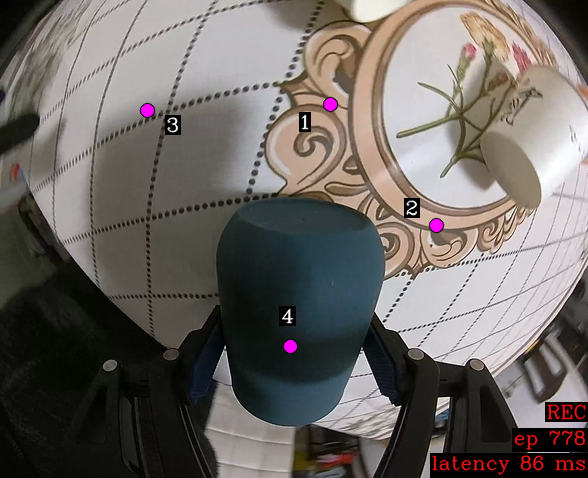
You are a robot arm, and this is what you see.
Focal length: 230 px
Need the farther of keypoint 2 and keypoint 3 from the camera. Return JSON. {"answer": "keypoint 2"}
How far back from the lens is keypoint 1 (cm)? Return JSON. {"answer_cm": 9.9}
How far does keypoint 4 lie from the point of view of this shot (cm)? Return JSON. {"answer_cm": 8.1}
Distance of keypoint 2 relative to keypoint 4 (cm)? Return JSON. {"answer_cm": 11.9}
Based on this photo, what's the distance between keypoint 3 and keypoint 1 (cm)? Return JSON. {"answer_cm": 10.5}
